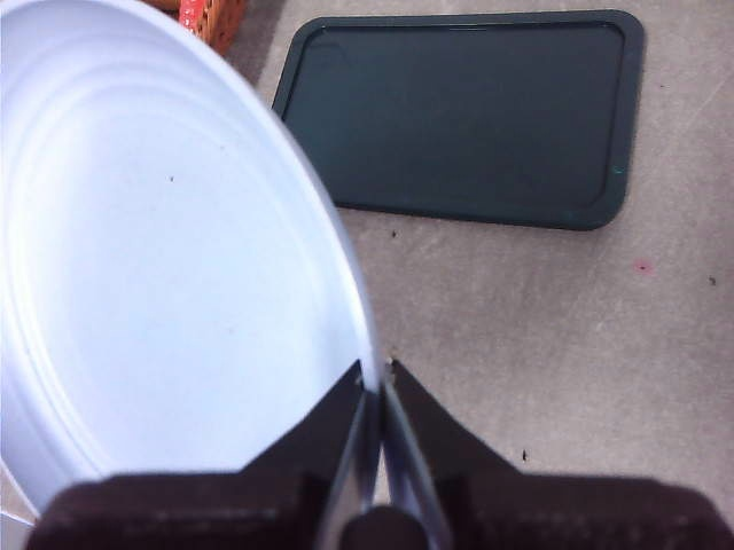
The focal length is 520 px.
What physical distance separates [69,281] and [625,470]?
28.5 cm

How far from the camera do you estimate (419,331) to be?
0.338 meters

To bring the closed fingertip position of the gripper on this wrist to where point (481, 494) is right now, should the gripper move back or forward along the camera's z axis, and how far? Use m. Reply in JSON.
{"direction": "back", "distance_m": 0.067}

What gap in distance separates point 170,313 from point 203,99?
74mm

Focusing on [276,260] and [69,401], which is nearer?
[276,260]

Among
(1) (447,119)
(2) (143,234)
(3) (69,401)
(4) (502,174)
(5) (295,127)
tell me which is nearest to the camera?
(2) (143,234)

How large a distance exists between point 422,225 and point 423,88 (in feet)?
0.358

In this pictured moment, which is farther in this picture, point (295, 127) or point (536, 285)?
point (295, 127)

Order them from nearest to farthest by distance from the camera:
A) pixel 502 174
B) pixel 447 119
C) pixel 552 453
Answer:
1. pixel 552 453
2. pixel 502 174
3. pixel 447 119

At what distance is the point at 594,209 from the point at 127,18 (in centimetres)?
27.5

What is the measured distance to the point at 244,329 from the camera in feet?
0.537

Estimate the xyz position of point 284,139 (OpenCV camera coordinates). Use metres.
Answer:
(-0.020, -0.030, 0.114)

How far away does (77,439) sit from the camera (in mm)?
202

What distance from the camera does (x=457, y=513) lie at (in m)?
0.065

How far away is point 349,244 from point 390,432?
0.042 m

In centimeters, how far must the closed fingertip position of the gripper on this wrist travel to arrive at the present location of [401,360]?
21.4

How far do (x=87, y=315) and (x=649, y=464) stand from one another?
28.3 cm

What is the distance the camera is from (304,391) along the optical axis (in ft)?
0.514

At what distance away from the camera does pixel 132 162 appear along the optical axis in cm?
16.6

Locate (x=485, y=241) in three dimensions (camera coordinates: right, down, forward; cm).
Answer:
(7.3, -2.2, 34.4)

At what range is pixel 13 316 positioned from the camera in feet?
0.657

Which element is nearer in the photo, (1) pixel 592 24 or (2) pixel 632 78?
(2) pixel 632 78

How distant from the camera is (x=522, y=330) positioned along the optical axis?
320mm

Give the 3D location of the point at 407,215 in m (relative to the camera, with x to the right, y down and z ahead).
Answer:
(0.022, -0.041, 0.365)

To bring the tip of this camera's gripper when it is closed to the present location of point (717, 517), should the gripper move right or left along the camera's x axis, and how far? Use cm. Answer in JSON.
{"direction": "right", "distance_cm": 3.5}

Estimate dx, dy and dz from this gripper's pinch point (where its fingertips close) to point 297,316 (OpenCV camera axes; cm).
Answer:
(-2.4, -1.7, 2.9)

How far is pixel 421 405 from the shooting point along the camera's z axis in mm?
103
